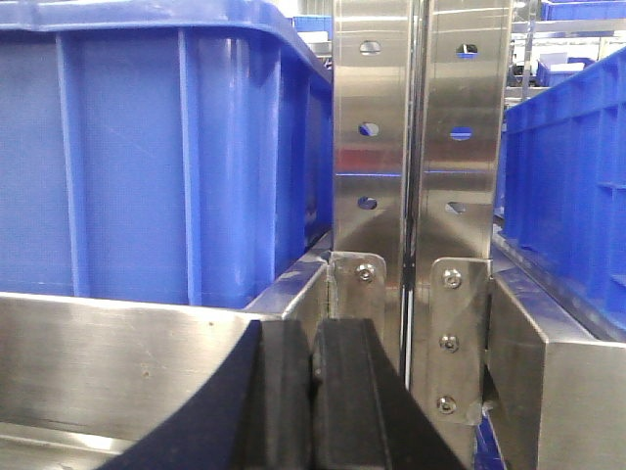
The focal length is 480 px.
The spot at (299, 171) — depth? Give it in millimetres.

approx. 362 mm

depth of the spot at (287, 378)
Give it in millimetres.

approx. 89 mm

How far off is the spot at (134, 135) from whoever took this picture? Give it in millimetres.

approx. 257 mm

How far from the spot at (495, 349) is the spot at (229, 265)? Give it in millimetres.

approx. 185 mm

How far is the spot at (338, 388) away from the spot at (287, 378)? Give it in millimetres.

approx. 11 mm

